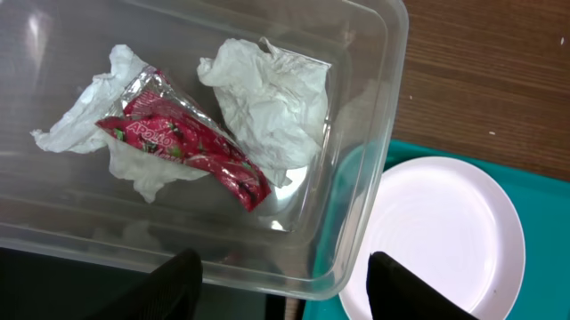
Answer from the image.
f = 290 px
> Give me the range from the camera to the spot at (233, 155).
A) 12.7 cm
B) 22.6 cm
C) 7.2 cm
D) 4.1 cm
B
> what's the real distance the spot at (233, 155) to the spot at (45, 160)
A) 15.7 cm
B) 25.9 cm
A
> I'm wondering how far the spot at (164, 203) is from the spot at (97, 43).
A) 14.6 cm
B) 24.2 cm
A
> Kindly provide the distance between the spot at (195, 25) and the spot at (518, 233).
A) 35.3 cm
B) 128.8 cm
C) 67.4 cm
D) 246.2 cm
A
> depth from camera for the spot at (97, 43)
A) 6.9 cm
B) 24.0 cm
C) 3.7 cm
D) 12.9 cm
B
